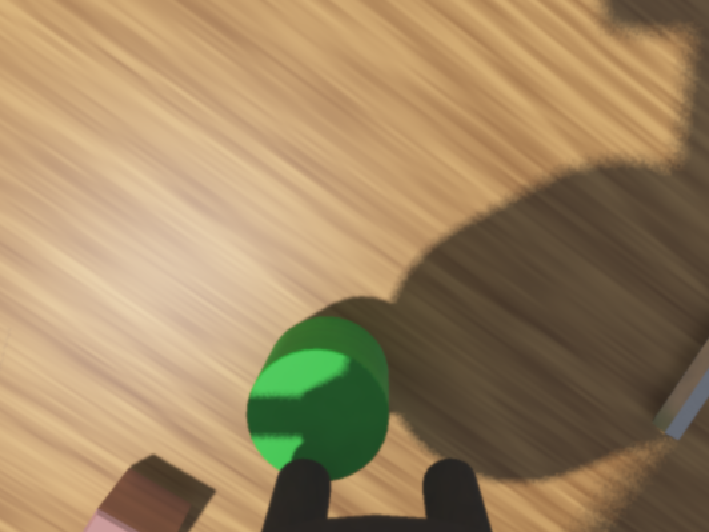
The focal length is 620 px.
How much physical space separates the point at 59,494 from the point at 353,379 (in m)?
0.105

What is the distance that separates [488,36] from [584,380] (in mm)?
97

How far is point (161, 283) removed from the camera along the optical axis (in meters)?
0.174

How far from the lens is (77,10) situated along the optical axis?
160 mm

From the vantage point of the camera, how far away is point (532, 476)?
181 millimetres

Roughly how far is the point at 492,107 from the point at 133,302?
11.0cm

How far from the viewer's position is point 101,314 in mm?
176

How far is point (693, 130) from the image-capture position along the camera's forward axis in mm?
159

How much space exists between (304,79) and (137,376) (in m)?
0.095

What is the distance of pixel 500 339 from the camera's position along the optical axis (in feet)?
0.566

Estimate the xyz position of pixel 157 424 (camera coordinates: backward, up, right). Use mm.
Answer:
(-182, -46, -57)

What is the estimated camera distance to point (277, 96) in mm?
162

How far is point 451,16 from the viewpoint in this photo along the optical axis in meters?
0.156

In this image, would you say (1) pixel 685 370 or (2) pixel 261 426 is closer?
(2) pixel 261 426

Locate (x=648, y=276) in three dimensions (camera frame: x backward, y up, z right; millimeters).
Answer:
(-167, -3, 80)
